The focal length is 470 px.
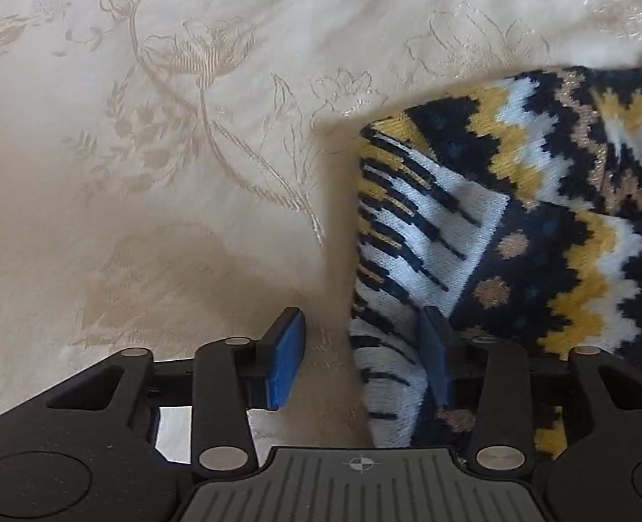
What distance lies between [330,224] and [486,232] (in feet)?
0.17

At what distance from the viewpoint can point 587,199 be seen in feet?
0.51

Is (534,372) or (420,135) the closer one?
(534,372)

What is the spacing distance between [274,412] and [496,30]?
0.18m

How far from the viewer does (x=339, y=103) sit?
174mm

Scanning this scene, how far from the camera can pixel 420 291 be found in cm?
14.2

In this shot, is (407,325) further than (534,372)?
Yes

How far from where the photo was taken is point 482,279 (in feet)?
0.47

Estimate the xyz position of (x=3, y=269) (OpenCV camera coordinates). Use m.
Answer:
(-0.123, 0.007, 0.151)

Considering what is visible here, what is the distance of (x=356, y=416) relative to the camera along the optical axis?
13.9 cm

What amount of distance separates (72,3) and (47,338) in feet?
0.59

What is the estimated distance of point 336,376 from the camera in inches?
5.63

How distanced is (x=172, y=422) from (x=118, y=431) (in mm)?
72

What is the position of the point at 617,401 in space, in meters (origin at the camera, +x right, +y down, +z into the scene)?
(0.058, 0.030, 0.077)

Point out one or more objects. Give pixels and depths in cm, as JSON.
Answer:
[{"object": "cream bedspread", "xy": [177, 45], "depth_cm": 18.7}, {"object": "small knitted sweater", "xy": [618, 221], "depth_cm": 14.9}]

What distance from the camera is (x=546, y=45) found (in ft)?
0.59

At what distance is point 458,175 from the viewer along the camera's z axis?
5.95 inches

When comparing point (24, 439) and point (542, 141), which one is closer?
point (24, 439)
